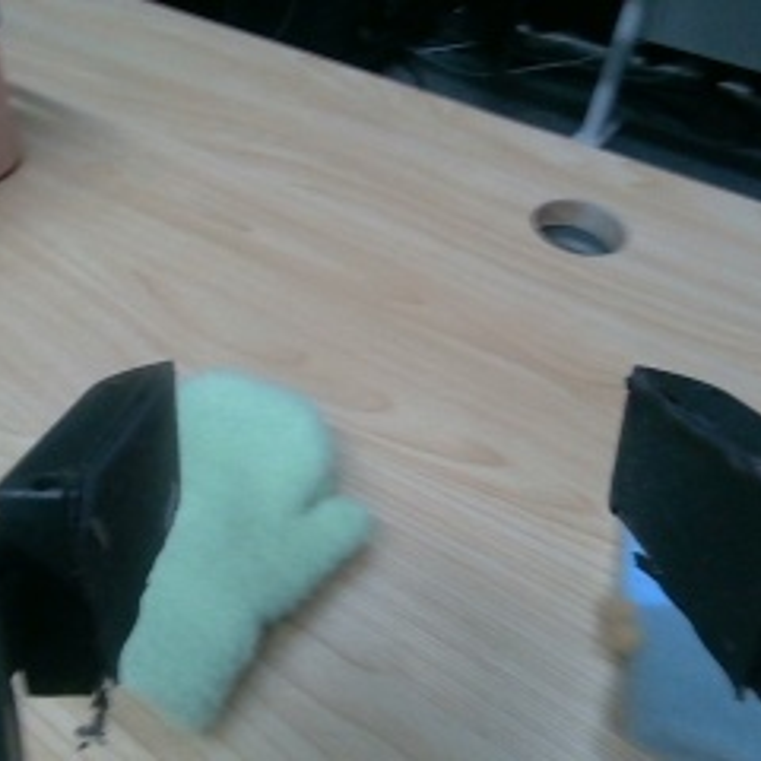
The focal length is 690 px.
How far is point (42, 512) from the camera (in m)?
0.07
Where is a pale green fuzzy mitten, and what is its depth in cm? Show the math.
Location: (267, 531)
Edge pixels: (218, 715), (290, 390)
Size in the image = √((290 - 218)² + (715 - 390)²) = 333 px
Real size ≈ 10.8 cm
Depth = focal length × real size / size in the image = 690 × 10.8 / 333 = 22.4 cm
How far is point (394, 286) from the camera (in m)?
0.33
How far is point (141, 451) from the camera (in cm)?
8.1
